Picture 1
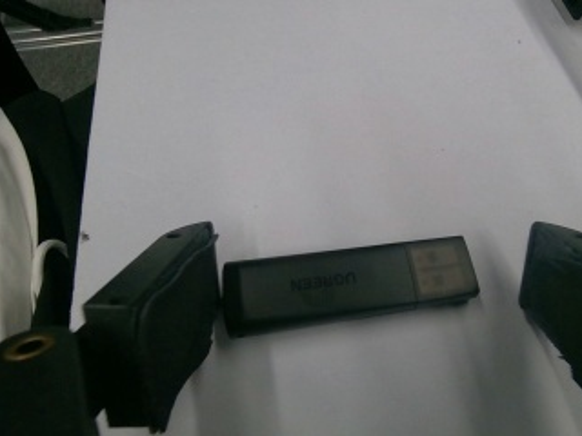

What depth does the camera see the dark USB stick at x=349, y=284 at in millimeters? 96 millimeters
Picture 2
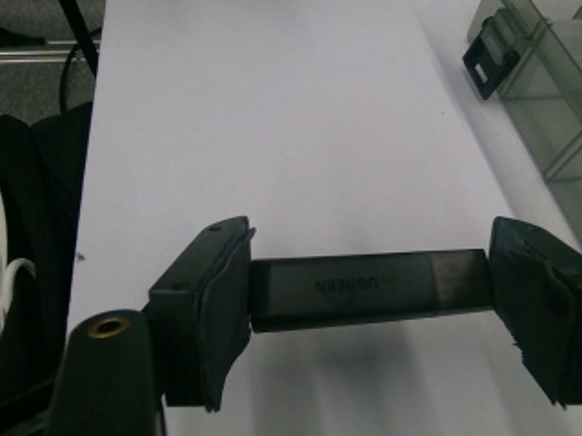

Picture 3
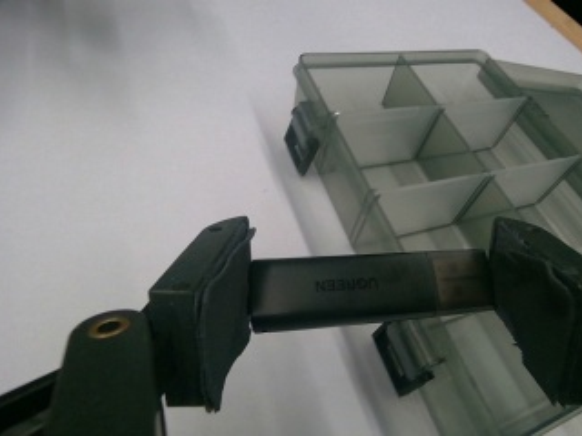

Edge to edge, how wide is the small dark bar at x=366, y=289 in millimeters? 15 millimeters
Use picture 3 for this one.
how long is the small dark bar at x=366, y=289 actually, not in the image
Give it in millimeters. 52 millimeters
